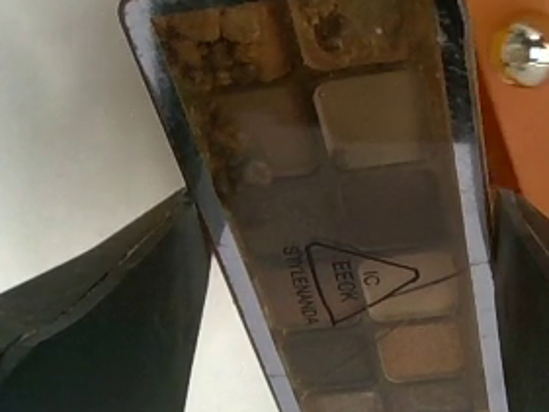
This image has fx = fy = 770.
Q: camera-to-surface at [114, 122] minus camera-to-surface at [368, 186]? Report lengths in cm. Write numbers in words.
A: Twenty-five centimetres.
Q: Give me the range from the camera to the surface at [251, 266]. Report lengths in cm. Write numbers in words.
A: Fifteen centimetres.
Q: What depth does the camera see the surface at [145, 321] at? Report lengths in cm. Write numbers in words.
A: Eleven centimetres.
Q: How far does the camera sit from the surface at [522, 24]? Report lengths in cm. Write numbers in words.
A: Twenty-one centimetres.
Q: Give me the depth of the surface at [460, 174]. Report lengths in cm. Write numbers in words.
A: Thirteen centimetres.
